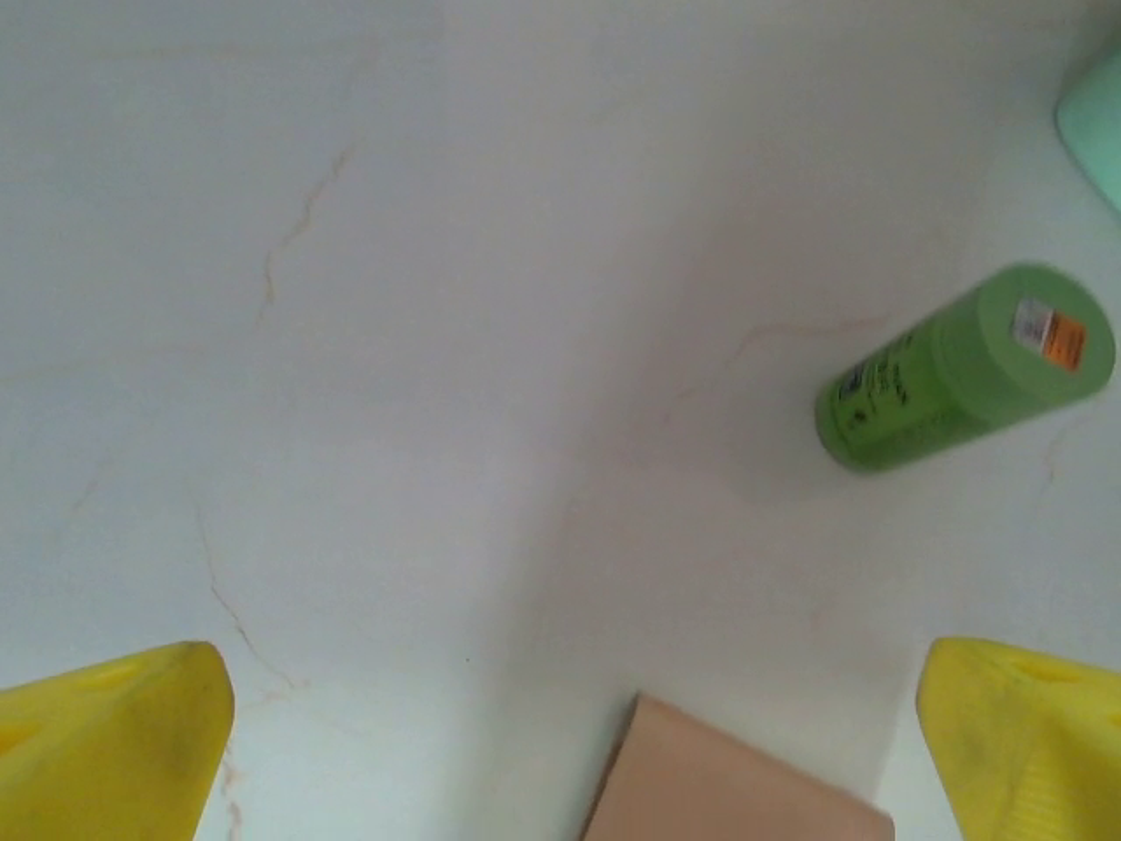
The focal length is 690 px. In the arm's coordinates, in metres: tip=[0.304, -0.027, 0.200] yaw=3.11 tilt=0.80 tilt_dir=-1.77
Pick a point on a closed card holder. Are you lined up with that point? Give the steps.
Closed card holder: pixel (736, 792)
Spot straight below the gripper: (491, 668)
Error right in the image ≈ 0.087 m
Error up in the image ≈ -0.042 m
Image right, in the arm's axes = (cos(yaw), sin(yaw)) = (cos(3.11), sin(3.11)) = (-1.000, 0.032)
Image up, in the arm's axes = (-sin(yaw), cos(yaw)) = (-0.032, -1.000)
Move = error right × image right + error up × image up = 0.087 × (-1.000, 0.032) + (-0.042) × (-0.032, -1.000) = (-0.086, 0.045) m
Target = tip + move = (0.304, -0.027) + (-0.086, 0.045) = (0.218, 0.018) m
Length of the move = √((-0.086)² + 0.045²) = 0.097 m
Lined up (within 0.02 m)? 0.097 ≥ 0.02, so no
